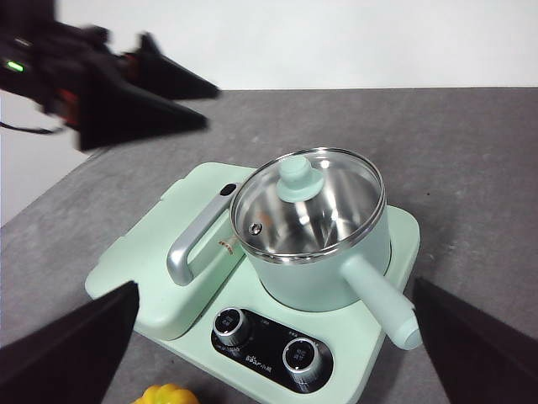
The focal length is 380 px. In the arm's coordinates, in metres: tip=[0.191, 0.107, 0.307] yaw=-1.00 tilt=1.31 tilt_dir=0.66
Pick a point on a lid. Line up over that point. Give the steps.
Lid: at (313, 202)
Where the gripper would land: below the picture
Offset right in the picture ≈ -0.005 m
Offset up in the picture ≈ 0.212 m
Picture right, in the arm's axes = (cos(yaw), sin(yaw)) = (cos(-1.00), sin(-1.00)) = (0.540, -0.841)
Picture up, in the arm's axes = (-sin(yaw), cos(yaw)) = (0.841, 0.540)
Move = offset right · picture right + offset up · picture up = -0.005 · (0.540, -0.841) + 0.212 · (0.841, 0.540) = (0.176, 0.119) m
Goal = tip + move = (0.191, 0.107) + (0.176, 0.119) = (0.367, 0.226) m
Distance to move = √(0.176² + 0.119²) = 0.212 m
Already lined up (within 0.02 m)? 0.212 ≥ 0.02, so no
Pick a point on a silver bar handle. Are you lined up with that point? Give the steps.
Silver bar handle: at (181, 275)
Where the gripper would land: below the picture
Offset right in the picture ≈ -0.161 m
Offset up in the picture ≈ 0.196 m
Picture right, in the arm's axes = (cos(yaw), sin(yaw)) = (cos(-1.00), sin(-1.00)) = (0.540, -0.841)
Picture up, in the arm's axes = (-sin(yaw), cos(yaw)) = (0.841, 0.540)
Move = offset right · picture right + offset up · picture up = -0.161 · (0.540, -0.841) + 0.196 · (0.841, 0.540) = (0.078, 0.241) m
Goal = tip + move = (0.191, 0.107) + (0.078, 0.241) = (0.269, 0.348) m
Distance to move = √(0.078² + 0.241²) = 0.253 m
Lined up (within 0.02 m)? 0.253 ≥ 0.02, so no
